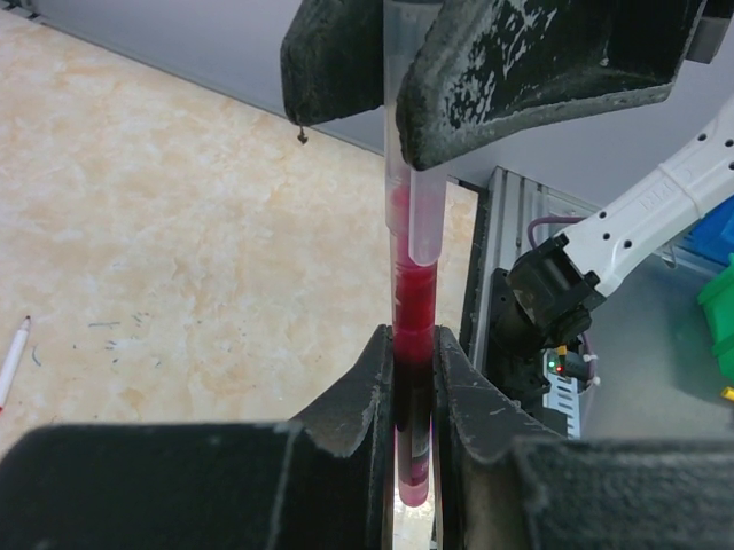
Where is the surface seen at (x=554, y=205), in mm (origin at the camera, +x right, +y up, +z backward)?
(290, 107, -742)

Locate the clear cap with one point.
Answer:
(427, 213)

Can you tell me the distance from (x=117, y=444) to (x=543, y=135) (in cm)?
75.2

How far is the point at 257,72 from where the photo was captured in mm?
742

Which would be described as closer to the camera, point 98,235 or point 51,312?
point 51,312

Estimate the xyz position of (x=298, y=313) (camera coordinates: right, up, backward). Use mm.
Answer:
(-69, -40, -522)

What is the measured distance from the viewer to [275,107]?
2.369ft

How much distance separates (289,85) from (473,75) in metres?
0.026

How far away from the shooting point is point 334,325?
1.716 ft

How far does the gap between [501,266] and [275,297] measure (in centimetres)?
29.1

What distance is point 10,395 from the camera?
0.414 metres

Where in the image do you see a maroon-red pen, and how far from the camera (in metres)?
(414, 378), 0.119 metres

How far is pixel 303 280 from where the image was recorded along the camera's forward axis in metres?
0.549

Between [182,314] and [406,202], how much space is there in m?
0.437

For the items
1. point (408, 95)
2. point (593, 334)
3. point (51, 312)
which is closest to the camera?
point (408, 95)

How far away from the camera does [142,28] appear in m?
0.738

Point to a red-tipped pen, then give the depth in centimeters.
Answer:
(9,364), 42.4 centimeters

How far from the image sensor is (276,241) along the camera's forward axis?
57.2 centimetres

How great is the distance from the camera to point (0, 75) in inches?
24.31

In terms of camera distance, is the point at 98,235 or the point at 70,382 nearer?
the point at 70,382
